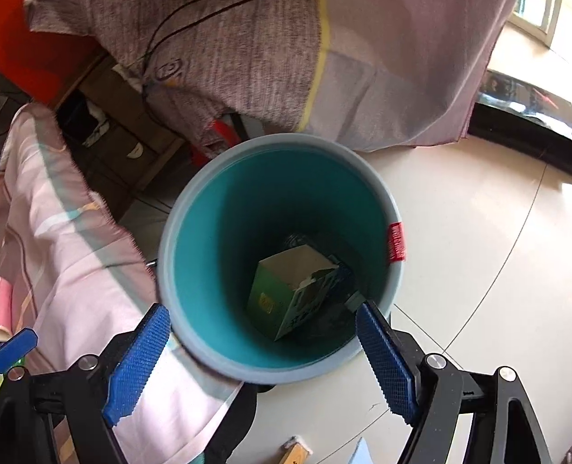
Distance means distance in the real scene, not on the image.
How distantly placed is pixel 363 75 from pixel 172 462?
454 mm

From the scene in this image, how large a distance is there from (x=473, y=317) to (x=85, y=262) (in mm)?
717

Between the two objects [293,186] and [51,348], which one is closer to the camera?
[51,348]

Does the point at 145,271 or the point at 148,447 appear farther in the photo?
the point at 145,271

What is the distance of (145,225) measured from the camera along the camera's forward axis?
78.9cm

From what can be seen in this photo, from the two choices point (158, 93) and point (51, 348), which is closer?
point (51, 348)

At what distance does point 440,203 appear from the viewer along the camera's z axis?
0.627 metres

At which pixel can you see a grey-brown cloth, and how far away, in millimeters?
[221,34], 276 millimeters

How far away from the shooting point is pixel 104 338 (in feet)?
0.595

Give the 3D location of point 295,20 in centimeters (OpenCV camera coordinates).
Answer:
(1.7, -25.6, 26.5)

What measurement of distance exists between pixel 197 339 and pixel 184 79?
11.67 inches

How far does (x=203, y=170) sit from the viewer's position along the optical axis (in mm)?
283

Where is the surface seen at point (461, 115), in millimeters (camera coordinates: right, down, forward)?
(351, -228, 433)

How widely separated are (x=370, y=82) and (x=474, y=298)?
0.525 m

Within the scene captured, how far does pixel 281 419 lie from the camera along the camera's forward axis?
1.862ft

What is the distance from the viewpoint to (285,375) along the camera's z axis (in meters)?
0.200

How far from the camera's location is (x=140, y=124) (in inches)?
23.24

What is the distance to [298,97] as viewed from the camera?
0.309m
